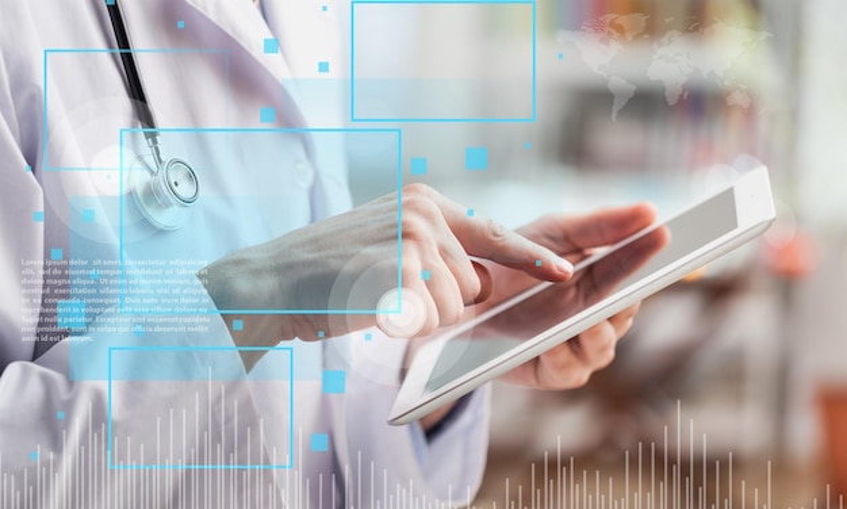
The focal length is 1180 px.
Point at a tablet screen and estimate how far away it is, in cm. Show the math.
Pixel: (586, 289)
Endpoints: (426, 383), (735, 205)
Span in pixels = √((735 − 426)² + (383 − 205)²) = 357 px
Actual span ≈ 19.2 cm
Depth = focal length × actual span / span in pixels = 1180 × 19.2 / 357 = 63.5 cm
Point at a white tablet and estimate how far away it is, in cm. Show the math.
Pixel: (583, 295)
Endpoints: (388, 417), (770, 192)
Span in pixels = √((770 − 388)² + (417 − 192)²) = 443 px
Actual span ≈ 23.7 cm
Depth = focal length × actual span / span in pixels = 1180 × 23.7 / 443 = 63.1 cm
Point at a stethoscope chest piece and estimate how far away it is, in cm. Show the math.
Pixel: (165, 192)
Endpoints: (144, 159), (181, 226)
Span in pixels = √((181 − 144)² + (226 − 159)²) = 77 px
Actual span ≈ 4.2 cm
Depth = focal length × actual span / span in pixels = 1180 × 4.2 / 77 = 64.4 cm
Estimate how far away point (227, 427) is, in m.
0.638
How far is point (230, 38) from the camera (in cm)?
63.4
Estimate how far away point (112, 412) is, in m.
0.644
